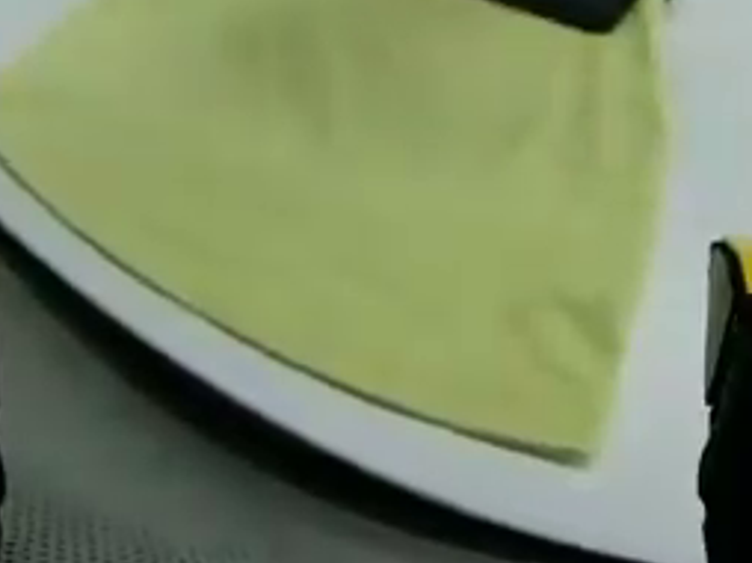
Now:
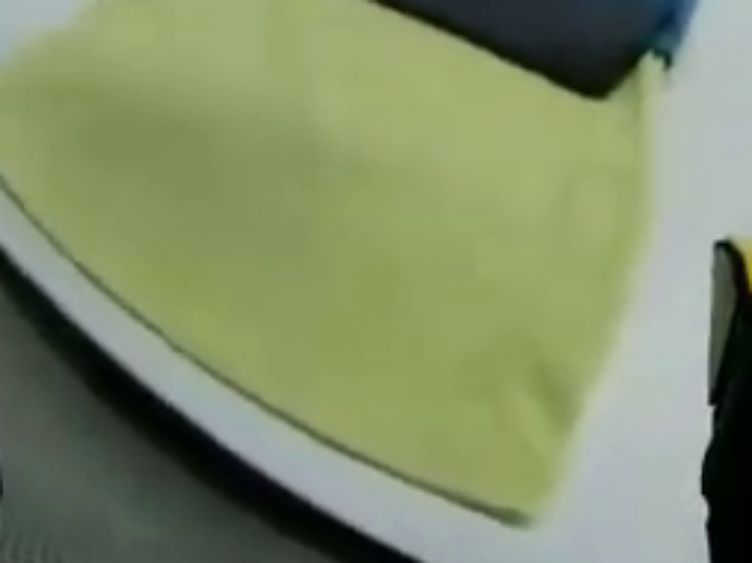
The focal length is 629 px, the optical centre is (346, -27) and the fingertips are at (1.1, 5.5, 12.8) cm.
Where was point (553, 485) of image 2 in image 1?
[604, 420]
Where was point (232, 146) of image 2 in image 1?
[242, 115]
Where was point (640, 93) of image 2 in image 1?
[645, 24]
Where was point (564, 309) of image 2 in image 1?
[590, 243]
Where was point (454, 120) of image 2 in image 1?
[462, 68]
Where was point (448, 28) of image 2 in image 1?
out of view
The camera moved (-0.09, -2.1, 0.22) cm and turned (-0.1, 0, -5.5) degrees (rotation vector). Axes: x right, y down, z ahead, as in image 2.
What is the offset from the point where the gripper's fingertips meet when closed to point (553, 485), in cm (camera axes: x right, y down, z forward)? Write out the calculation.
Same point in image 1: (604, 420)
Lens distortion: too large to triangulate
Estimated depth ≈ 15.3 cm
Right of the camera ≈ 7.1 cm
Down from the camera ≈ 17.5 cm
Offset = (right, down, depth) - fingertips = (7.1, 17.5, 15.3) - (1.1, 5.5, 12.8) = (6.0, 12.0, 2.5) cm
Between the fingers? no
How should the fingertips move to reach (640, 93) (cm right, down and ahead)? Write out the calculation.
Same point in image 1: (645, 24)
Lens distortion: too large to triangulate
Estimated depth ≈ 29.8 cm
Right of the camera ≈ 15.3 cm
Down from the camera ≈ 6.2 cm
Offset = (right, down, depth) - fingertips = (15.3, 6.2, 29.8) - (1.1, 5.5, 12.8) = (14.2, 0.7, 17.0) cm
Between the fingers? no
